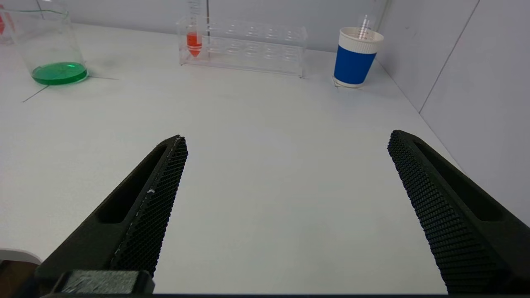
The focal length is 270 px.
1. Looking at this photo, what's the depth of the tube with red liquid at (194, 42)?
0.496 metres or so.
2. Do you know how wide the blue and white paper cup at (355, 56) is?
The blue and white paper cup at (355, 56): about 0.062 metres.
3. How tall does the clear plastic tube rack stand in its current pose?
Its top is 0.041 metres up.
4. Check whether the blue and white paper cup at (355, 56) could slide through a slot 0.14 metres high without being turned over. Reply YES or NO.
YES
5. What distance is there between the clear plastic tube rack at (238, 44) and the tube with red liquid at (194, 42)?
It comes to 0.119 metres.
